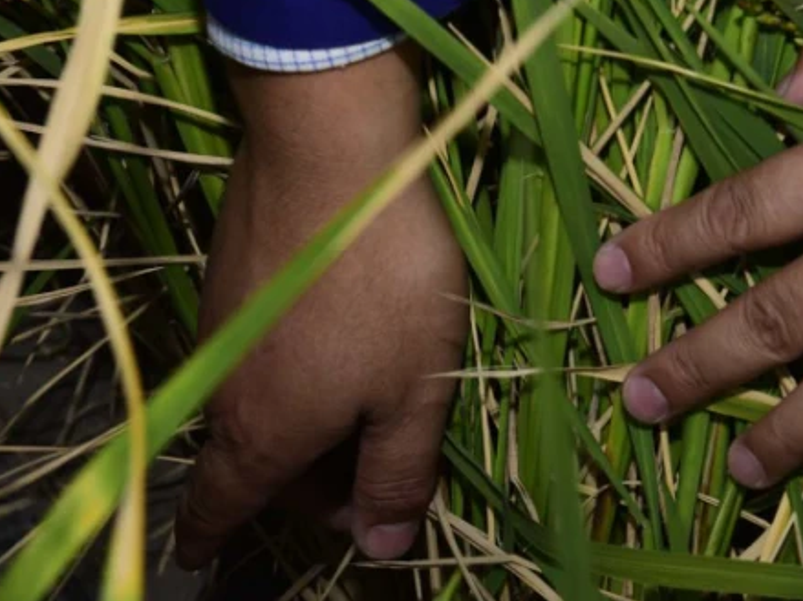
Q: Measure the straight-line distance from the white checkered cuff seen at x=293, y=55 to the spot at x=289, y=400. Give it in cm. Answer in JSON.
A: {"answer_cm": 14.9}
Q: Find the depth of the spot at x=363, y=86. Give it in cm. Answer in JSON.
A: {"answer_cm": 94.0}
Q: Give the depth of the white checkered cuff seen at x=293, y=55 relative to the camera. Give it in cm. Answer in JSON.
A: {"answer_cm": 92.0}
